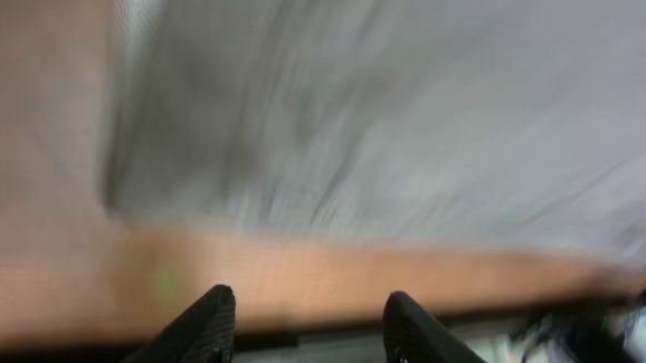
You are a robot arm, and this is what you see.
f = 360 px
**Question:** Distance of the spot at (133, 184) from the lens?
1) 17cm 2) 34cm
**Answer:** 1

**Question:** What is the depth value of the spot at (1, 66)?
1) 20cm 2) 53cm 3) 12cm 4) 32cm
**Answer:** 3

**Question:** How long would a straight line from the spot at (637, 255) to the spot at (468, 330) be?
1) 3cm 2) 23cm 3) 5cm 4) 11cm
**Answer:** 2

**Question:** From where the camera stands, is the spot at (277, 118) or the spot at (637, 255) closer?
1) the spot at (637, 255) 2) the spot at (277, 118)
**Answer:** 2

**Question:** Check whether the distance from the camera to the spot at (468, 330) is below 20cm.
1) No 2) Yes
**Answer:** 1

